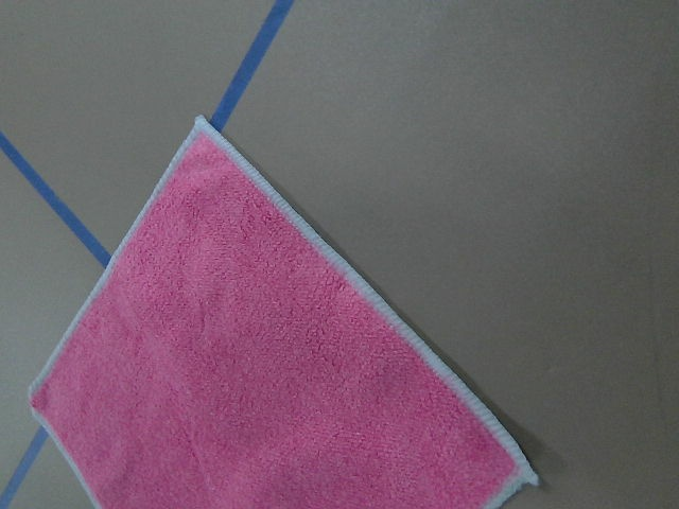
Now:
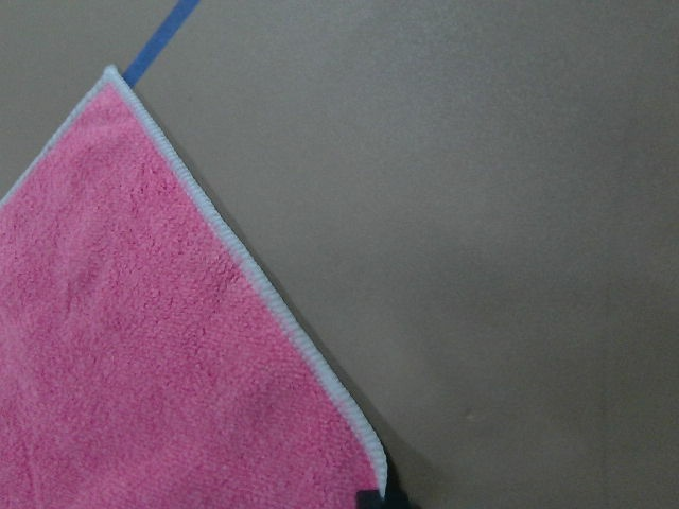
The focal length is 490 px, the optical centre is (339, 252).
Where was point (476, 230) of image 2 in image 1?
[540, 232]
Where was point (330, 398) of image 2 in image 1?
[436, 374]
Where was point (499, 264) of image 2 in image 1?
[561, 258]
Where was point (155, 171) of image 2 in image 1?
[258, 205]
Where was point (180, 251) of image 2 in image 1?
[292, 269]
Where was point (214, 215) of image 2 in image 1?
[316, 238]
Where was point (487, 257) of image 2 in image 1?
[551, 253]
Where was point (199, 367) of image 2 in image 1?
[324, 359]
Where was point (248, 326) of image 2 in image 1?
[361, 324]
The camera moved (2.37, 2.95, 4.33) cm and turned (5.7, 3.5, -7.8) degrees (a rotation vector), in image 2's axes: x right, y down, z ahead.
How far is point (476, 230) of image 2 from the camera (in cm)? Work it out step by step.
In image 1: (540, 232)
Lens distortion: small
Without the rotation = (540, 232) rotated by (-5.7, -3.5, 7.8) degrees = (504, 306)
Disparity in y = 306 - 230 = 76 px
Pixels from centre = 306 - 252 = 54 px
Depth = (focal length · move down - pixels from centre · move ahead) / disparity = (490 · 2.95 - 54 · 4.33) / 76 = (1445.5 - 233.82) / 76 = 1211.68 / 76 = 15.9 cm
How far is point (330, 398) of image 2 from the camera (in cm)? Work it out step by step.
In image 1: (436, 374)
Lens distortion: small
Without the rotation = (436, 374) rotated by (-5.7, -3.5, 7.8) degrees = (387, 436)
Disparity in x = 387 - 330 = 57 px
Pixels from centre = 387 - 339 = 48 px
Depth = (focal length · move right - pixels from centre · move ahead) / disparity = (490 · 2.37 - 48 · 4.33) / 57 = (1161.3 - 207.84) / 57 = 953.46 / 57 = 16.7 cm
